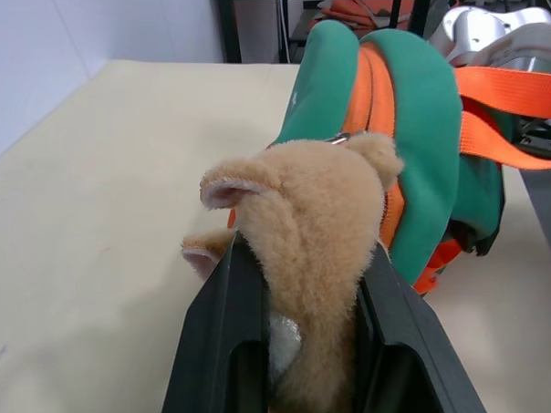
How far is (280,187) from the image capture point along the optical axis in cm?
7.2

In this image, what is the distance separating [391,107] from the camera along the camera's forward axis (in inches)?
5.39

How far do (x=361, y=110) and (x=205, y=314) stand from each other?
0.356 feet

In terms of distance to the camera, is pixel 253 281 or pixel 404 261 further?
pixel 404 261

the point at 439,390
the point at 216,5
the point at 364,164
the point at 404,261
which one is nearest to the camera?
the point at 439,390

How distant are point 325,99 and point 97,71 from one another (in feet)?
2.040

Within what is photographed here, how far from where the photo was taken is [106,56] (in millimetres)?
641

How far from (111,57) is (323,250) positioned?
0.722 m

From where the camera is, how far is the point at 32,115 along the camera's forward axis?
20.28 inches

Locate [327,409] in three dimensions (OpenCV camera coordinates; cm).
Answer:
(1.0, 3.7, 6.4)

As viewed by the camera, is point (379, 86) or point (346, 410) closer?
point (346, 410)

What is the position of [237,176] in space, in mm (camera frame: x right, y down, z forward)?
(-8, -6, 73)

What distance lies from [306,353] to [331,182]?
33 mm

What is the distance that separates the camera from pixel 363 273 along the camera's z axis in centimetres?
6.6

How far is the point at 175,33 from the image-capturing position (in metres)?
0.836

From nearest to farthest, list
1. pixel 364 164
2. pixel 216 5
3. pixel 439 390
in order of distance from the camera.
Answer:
1. pixel 439 390
2. pixel 364 164
3. pixel 216 5

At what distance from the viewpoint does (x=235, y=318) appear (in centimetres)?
5.7

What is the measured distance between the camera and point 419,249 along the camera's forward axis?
0.118 m

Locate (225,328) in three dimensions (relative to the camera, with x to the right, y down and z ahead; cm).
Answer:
(-0.8, 1.9, 5.7)

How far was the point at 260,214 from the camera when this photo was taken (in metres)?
0.070

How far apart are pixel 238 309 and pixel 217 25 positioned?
3.401ft

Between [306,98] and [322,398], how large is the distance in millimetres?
114
